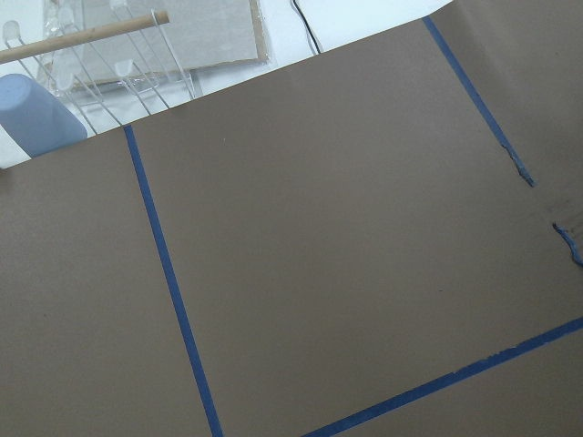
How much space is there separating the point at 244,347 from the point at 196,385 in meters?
0.06

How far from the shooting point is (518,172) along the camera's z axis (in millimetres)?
473

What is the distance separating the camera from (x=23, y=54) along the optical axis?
0.47 m

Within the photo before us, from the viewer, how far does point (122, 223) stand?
1.578ft

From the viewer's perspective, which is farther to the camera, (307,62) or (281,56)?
(281,56)

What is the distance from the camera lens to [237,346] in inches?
17.01

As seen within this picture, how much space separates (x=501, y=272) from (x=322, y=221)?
19.3 cm

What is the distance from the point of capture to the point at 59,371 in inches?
17.09

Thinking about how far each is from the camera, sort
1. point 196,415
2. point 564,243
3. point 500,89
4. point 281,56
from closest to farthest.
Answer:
point 196,415, point 564,243, point 500,89, point 281,56

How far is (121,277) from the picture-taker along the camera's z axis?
462 mm

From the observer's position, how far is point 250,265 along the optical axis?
1.502ft

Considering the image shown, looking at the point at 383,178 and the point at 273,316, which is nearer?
the point at 273,316

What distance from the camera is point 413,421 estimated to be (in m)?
0.40

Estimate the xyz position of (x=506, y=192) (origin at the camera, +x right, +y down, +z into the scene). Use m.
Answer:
(0.236, -0.031, 0.467)

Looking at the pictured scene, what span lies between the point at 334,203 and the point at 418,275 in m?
0.12

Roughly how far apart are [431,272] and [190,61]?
18.41 inches

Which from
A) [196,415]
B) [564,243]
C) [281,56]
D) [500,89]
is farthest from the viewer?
[281,56]

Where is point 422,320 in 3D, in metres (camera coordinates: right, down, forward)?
(0.132, 0.101, 0.430)

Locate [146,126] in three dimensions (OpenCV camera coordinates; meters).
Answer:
(-0.178, -0.116, 0.518)

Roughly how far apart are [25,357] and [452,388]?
0.43 metres

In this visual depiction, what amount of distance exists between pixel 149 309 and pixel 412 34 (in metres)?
0.46

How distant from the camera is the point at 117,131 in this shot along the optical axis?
518mm

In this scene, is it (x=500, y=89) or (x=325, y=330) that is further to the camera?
(x=500, y=89)
